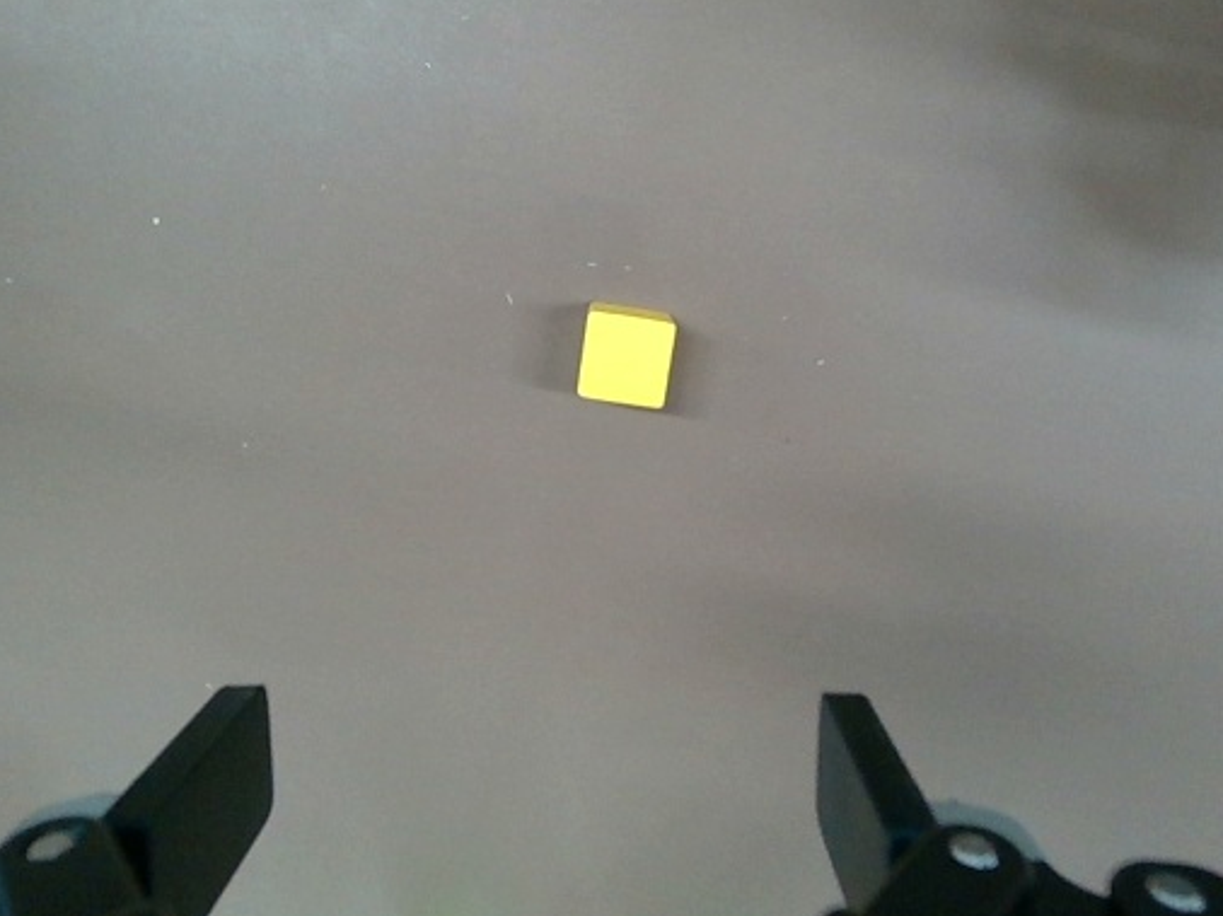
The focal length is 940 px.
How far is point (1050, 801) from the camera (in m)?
0.620
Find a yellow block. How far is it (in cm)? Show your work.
Pixel: (627, 341)
Edges: (620, 402), (634, 308)
Size in pixels = √((634 − 620)² + (402 − 308)²) = 95 px
Real size ≈ 5.3 cm
Distance from the camera = focal length × real size ÷ size in pixels = 940 × 5.3 ÷ 95 = 52.4 cm
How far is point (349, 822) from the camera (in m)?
0.637
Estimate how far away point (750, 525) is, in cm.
59.0
